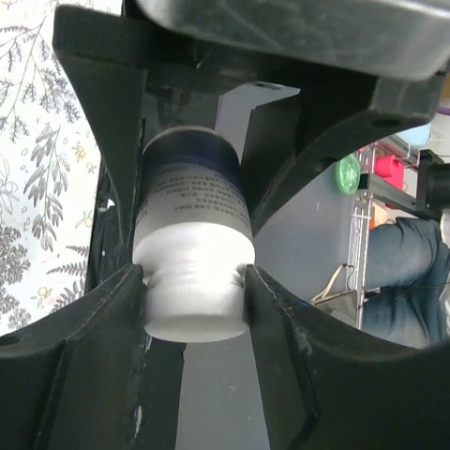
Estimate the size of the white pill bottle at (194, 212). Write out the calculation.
Actual size: about 9.4 cm
Opposite edges: (194, 127), (194, 341)
Size in the image = 341 - 127 = 214 px
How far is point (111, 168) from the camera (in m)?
0.14
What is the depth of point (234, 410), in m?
0.49
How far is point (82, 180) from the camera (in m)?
0.34
